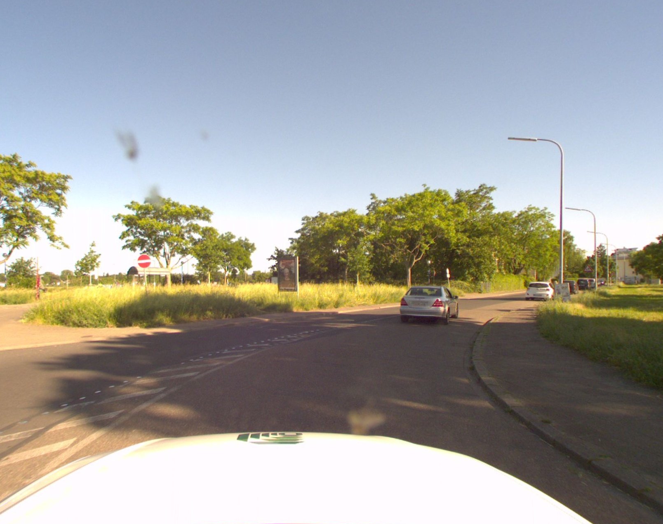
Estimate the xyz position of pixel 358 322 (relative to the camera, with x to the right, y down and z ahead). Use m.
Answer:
(0.88, 2.30, 15.61)

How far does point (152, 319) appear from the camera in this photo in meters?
14.2

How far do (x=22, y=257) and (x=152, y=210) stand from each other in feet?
154

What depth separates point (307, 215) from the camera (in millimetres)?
57609

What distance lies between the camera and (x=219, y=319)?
16.1 m

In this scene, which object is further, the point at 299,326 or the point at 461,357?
the point at 299,326

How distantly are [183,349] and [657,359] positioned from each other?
8.25m

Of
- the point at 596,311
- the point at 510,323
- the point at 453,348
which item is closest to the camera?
the point at 453,348

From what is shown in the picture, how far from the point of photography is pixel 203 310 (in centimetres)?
1617

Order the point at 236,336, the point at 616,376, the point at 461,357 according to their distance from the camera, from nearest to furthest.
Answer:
1. the point at 616,376
2. the point at 461,357
3. the point at 236,336

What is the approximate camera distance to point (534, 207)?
73.5m

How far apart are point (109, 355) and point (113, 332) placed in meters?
4.46

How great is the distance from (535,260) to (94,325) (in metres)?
73.8

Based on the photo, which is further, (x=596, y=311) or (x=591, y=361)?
(x=596, y=311)

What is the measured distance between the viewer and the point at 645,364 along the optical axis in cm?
645

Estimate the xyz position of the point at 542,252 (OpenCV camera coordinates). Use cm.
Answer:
(3352, -128, 7250)

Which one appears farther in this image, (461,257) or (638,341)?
(461,257)

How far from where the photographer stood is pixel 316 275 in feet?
195

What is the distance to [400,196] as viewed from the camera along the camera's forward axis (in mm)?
53704

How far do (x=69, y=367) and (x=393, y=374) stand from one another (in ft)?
19.1

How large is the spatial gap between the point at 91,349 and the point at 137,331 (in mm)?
3730

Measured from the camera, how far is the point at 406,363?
804 centimetres

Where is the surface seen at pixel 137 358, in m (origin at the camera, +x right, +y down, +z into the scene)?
(-3.94, 1.93, 7.49)
